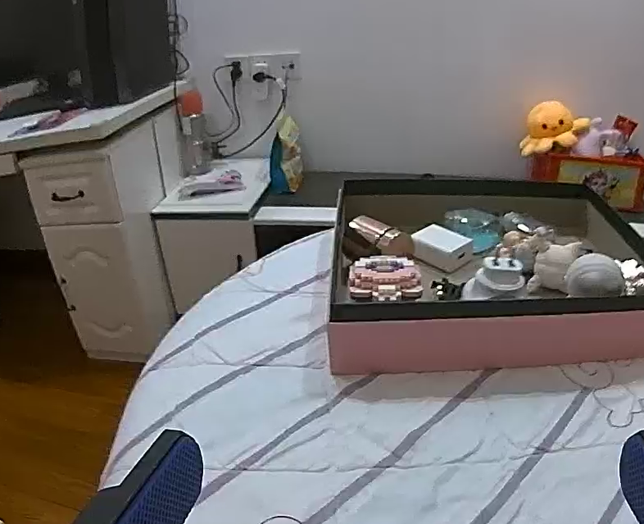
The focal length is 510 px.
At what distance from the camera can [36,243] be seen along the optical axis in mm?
1990

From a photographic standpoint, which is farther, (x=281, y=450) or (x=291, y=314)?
(x=291, y=314)

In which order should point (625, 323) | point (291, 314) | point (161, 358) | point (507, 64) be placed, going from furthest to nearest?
point (507, 64) → point (291, 314) → point (161, 358) → point (625, 323)

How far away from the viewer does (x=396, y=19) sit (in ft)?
4.488

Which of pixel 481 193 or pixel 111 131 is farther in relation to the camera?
pixel 111 131

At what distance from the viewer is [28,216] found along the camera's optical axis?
75.76 inches

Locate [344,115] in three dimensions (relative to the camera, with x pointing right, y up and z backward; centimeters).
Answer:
(6.1, 46.0, -154.4)

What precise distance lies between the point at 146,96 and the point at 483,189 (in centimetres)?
116.5

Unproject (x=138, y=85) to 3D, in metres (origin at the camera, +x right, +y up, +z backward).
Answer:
(-0.539, 0.501, -1.327)

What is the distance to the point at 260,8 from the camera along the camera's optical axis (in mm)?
1416

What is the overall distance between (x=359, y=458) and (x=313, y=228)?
105.6cm

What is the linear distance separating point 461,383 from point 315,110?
1340 millimetres

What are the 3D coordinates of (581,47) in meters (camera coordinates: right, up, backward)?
(0.757, 0.670, -1.289)

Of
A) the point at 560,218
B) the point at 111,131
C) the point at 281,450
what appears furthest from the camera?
the point at 111,131

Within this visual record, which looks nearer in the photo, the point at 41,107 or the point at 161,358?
the point at 161,358

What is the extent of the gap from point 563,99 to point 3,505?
6.453 feet

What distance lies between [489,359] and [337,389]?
111 mm

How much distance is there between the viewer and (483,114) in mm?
1460

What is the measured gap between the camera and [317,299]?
441 mm

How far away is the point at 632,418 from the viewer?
0.286 metres

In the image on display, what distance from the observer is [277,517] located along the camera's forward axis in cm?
25.3

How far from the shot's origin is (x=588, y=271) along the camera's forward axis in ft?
1.100

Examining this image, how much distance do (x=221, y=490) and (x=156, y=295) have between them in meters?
1.226
